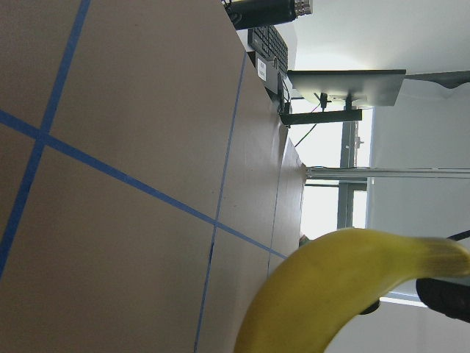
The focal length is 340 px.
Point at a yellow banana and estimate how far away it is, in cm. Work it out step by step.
Position in the image: (338, 273)
Opposite edges: (318, 238), (357, 313)
Apparent size = √((357 − 318)² + (313 − 238)²) = 85 px
Actual size ≈ 4.9 cm
Distance from the camera = focal length × actual size / apparent size = 340 × 4.9 / 85 = 19.6 cm
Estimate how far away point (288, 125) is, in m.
1.260
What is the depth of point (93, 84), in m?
0.363
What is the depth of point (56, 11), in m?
0.319
